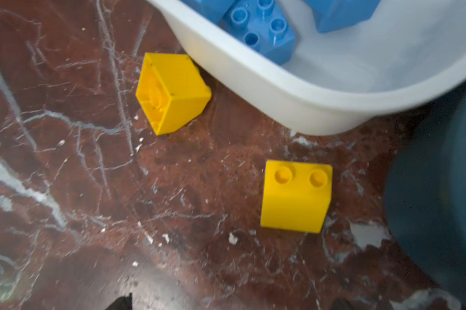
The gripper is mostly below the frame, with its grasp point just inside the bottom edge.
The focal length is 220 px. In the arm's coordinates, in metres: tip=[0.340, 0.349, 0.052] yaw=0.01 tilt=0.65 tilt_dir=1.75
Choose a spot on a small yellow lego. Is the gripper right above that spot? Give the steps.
Small yellow lego: at (172, 91)
Going straight down, the gripper lands at: (237, 283)
Error right in the picture ≈ -0.033 m
Error up in the picture ≈ 0.100 m
Picture right, in the arm's axes = (cos(yaw), sin(yaw)) = (cos(0.01), sin(0.01)) = (1.000, 0.010)
Picture up, in the arm's axes = (-sin(yaw), cos(yaw)) = (-0.010, 1.000)
Move = error right × picture right + error up × picture up = -0.033 × (1.000, 0.010) + 0.100 × (-0.010, 1.000) = (-0.034, 0.100) m
Target = tip + move = (0.340, 0.349) + (-0.034, 0.100) = (0.306, 0.449) m
Length of the move = √((-0.034)² + 0.100²) = 0.106 m
Lined up (within 0.02 m)? 0.106 ≥ 0.02, so no
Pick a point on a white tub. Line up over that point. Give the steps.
White tub: at (363, 71)
Going straight down, the gripper lands at: (237, 283)
Error right in the picture ≈ 0.076 m
Error up in the picture ≈ 0.117 m
Picture right, in the arm's axes = (cos(yaw), sin(yaw)) = (cos(0.01), sin(0.01)) = (1.000, 0.010)
Picture up, in the arm's axes = (-sin(yaw), cos(yaw)) = (-0.010, 1.000)
Move = error right × picture right + error up × picture up = 0.076 × (1.000, 0.010) + 0.117 × (-0.010, 1.000) = (0.075, 0.118) m
Target = tip + move = (0.340, 0.349) + (0.075, 0.118) = (0.415, 0.467) m
Length of the move = √(0.075² + 0.118²) = 0.140 m
Lined up before the move (within 0.02 m)? 0.140 ≥ 0.02, so no
